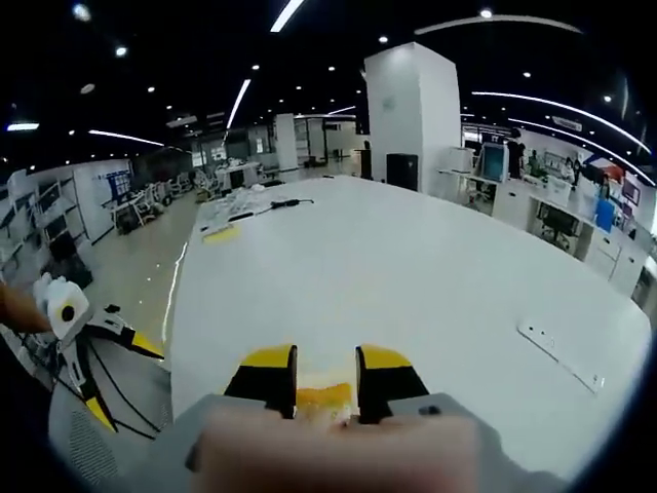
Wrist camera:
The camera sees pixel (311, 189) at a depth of 1317 millimetres.
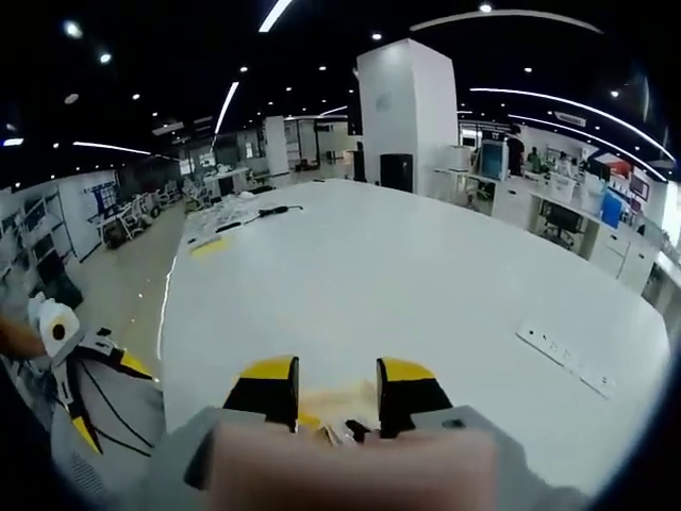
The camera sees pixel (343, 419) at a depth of 223 millimetres.
